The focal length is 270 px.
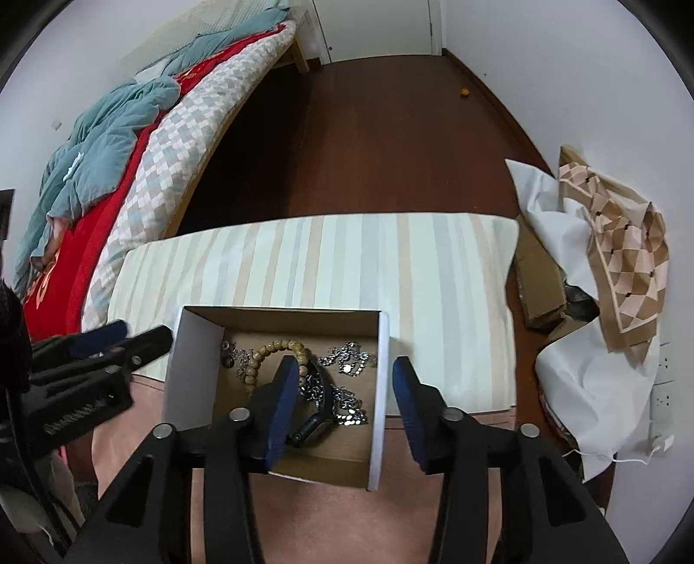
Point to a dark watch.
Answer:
(316, 427)

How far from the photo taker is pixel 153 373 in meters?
0.266

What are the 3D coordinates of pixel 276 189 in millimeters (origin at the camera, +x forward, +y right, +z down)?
(957, -267, -405)

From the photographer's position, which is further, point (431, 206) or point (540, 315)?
point (431, 206)

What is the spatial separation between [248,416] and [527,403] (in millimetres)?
721

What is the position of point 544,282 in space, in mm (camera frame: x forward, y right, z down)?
(484, 453, -28)

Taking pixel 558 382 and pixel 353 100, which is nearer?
pixel 558 382

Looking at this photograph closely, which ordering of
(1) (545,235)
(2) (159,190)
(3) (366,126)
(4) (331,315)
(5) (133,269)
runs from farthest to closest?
(3) (366,126)
(1) (545,235)
(2) (159,190)
(5) (133,269)
(4) (331,315)

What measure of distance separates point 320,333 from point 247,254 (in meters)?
0.139

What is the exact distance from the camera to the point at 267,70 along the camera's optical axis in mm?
845

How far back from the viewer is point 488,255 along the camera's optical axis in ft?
0.815

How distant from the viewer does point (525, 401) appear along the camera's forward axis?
0.535 meters

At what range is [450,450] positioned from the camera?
65mm

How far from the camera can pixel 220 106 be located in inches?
22.26

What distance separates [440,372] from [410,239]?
137 mm

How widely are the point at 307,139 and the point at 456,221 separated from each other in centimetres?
104.9

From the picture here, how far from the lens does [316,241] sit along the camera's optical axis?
28.8cm

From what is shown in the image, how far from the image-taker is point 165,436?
0.198 ft
